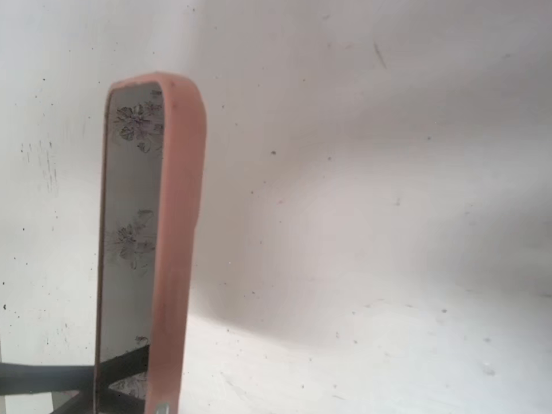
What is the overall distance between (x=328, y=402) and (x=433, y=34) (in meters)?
0.134

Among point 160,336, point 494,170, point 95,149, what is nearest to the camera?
point 160,336

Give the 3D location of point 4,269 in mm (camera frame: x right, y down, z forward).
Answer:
(-390, 84, 497)

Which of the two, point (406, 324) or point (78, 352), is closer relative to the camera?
point (406, 324)

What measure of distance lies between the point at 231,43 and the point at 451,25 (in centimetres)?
9.9

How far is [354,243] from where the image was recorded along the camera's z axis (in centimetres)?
15.5

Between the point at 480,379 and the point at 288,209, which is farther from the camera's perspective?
the point at 288,209

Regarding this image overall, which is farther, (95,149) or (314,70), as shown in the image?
(95,149)

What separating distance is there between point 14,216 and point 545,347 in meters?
0.529

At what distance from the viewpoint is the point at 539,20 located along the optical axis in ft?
0.391

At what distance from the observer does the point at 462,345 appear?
132mm

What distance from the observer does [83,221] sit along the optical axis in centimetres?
31.2

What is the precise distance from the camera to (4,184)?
47.4 centimetres

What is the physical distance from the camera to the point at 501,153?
0.125m

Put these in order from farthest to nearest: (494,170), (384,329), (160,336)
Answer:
(384,329) > (494,170) > (160,336)

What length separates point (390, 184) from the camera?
0.146 meters

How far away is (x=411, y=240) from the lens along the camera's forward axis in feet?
0.464

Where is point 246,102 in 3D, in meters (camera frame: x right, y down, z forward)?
(-0.016, -0.047, 0.188)

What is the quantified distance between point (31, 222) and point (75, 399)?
309mm

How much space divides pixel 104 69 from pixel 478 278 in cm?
26.7

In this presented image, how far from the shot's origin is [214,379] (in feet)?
0.690

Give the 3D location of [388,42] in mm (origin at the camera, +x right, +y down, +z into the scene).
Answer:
(37, -53, 145)

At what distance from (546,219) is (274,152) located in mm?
99
